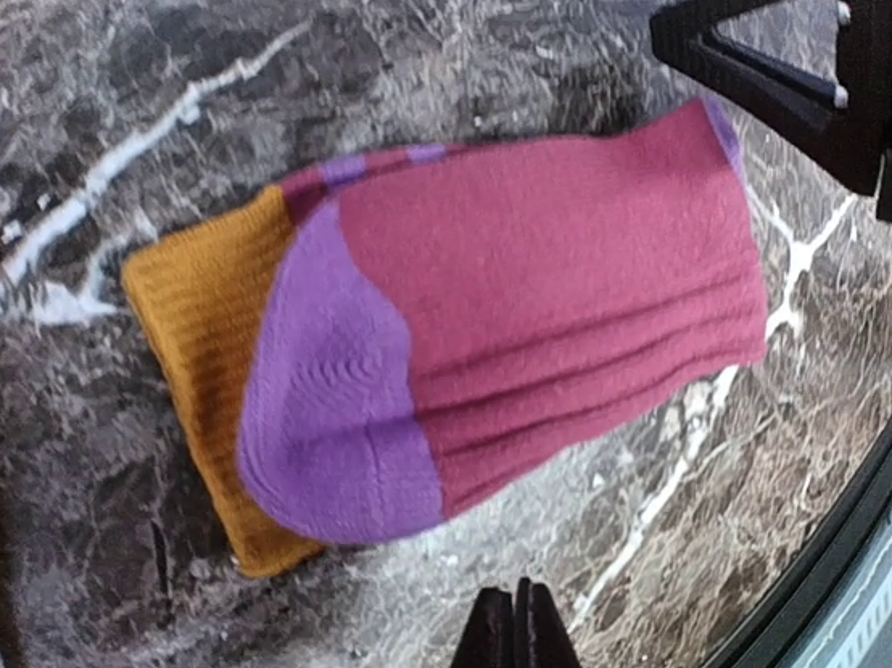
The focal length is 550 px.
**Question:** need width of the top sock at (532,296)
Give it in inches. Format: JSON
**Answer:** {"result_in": 3.0}

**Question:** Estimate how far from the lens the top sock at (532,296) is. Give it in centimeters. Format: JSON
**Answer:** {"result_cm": 12.6}

